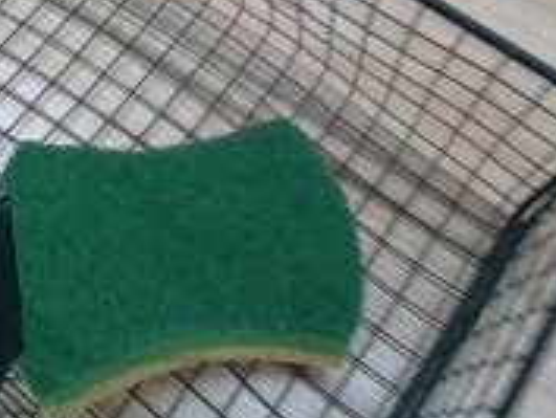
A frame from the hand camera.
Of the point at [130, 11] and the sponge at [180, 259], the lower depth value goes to the sponge at [180, 259].
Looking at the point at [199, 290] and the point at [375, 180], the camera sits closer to the point at [199, 290].
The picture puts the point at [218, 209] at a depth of 194 mm.
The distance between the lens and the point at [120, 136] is 235 mm.
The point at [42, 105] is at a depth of 238 mm.
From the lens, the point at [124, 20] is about 252 mm away.
